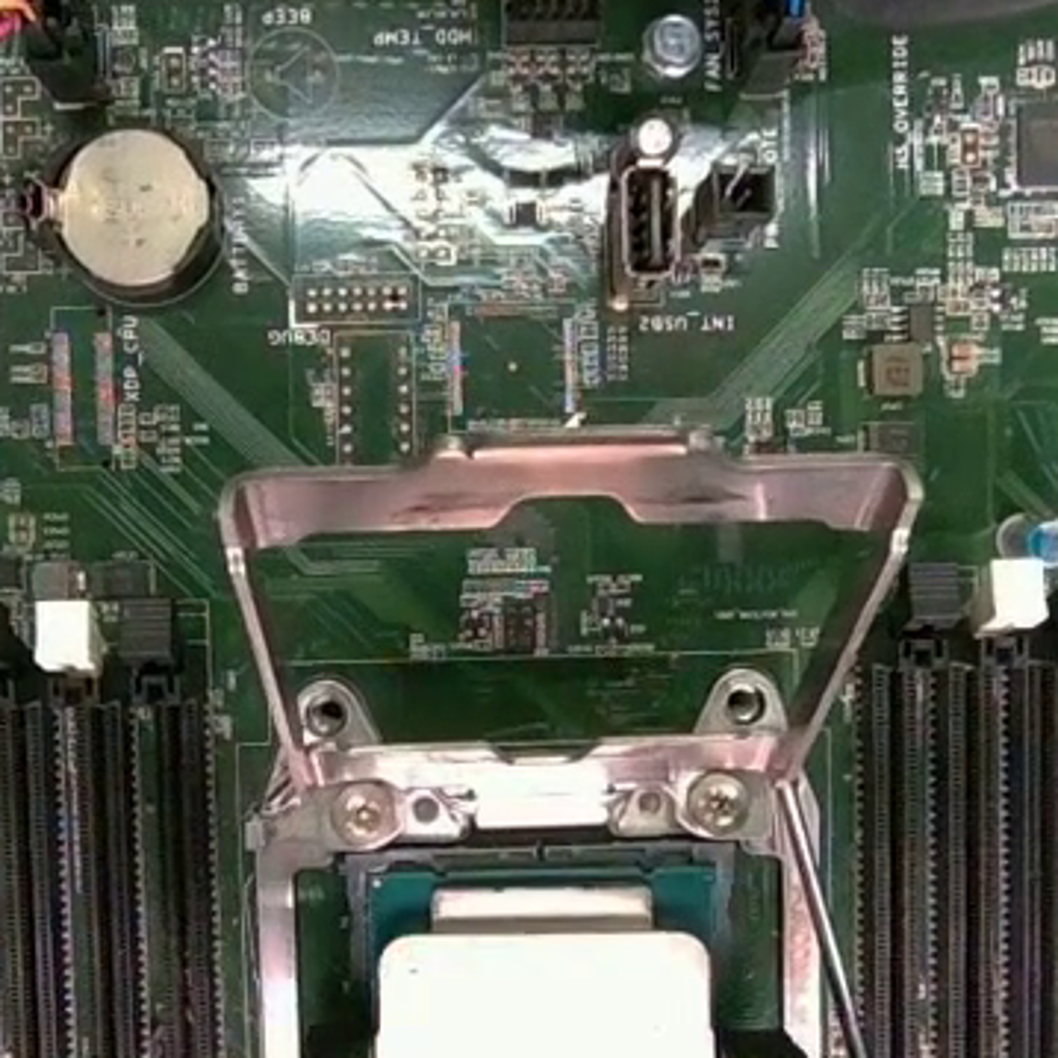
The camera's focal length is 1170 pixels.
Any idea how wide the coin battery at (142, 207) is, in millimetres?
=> Around 21 millimetres, I'd say.
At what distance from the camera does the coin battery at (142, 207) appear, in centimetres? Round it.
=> 15 centimetres or so.
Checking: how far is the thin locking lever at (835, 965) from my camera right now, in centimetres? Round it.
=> 16 centimetres from the camera.
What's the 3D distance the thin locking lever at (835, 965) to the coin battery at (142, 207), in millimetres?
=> About 135 millimetres apart.
